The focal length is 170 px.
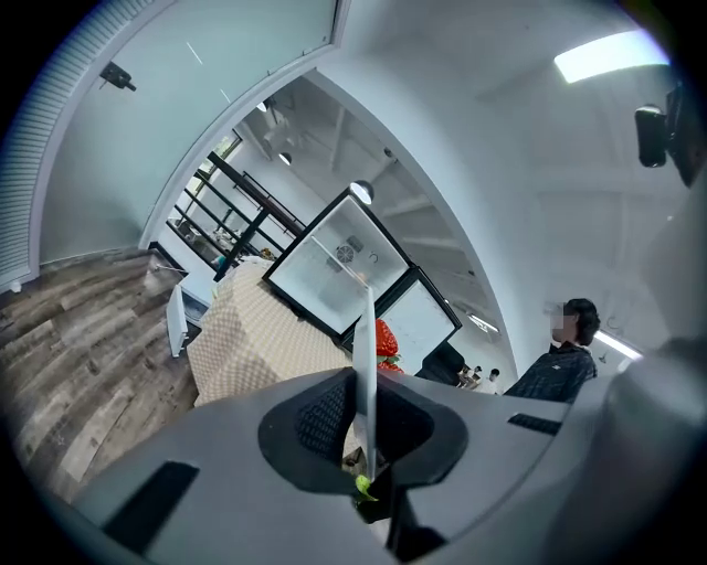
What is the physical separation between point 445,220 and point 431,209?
78.07 inches

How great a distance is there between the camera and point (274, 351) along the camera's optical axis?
40.3 cm

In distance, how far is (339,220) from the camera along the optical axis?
763mm

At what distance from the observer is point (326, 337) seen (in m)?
0.69

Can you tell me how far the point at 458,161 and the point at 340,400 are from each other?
2173mm

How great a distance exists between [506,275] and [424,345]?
226.4 centimetres

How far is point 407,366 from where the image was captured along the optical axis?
73.9 cm

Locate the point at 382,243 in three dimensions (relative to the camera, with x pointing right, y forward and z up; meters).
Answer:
(0.113, 0.675, 0.168)

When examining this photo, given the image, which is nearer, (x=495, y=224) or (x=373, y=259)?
(x=373, y=259)

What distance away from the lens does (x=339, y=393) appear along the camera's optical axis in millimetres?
87

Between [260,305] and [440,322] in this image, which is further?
[440,322]

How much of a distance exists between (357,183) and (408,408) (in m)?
3.12

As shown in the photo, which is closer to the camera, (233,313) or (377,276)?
(233,313)

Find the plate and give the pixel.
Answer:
(368, 330)

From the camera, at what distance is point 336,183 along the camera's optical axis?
4.55 meters

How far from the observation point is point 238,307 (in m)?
0.42

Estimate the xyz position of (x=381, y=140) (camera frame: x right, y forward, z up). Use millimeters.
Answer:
(255, 1318, 1394)

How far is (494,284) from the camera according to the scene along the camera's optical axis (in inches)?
74.97
